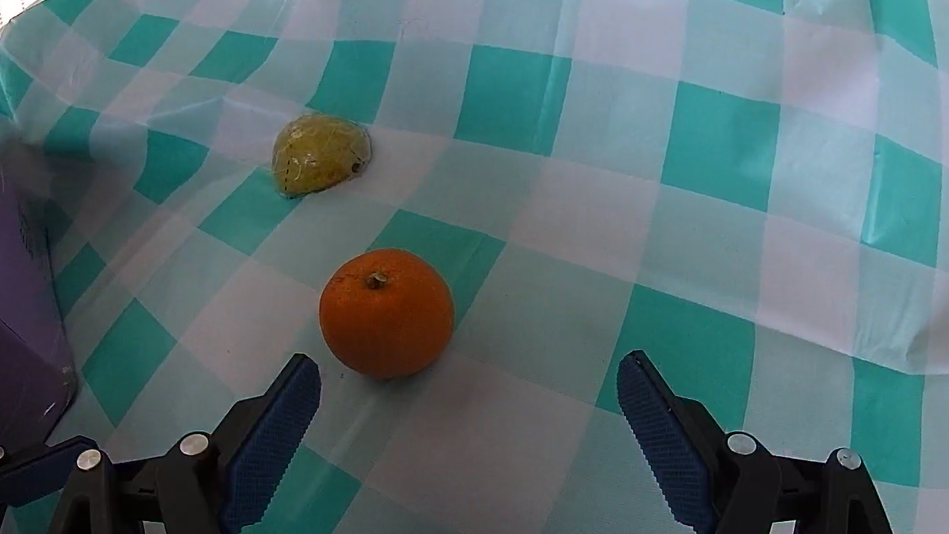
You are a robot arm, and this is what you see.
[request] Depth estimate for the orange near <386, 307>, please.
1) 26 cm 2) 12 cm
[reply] 2)
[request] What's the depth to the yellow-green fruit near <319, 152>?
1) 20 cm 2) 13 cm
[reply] 1)
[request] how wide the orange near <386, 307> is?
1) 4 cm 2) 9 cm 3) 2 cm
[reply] 1)
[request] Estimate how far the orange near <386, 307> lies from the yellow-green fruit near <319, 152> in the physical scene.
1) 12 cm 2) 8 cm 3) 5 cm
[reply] 1)
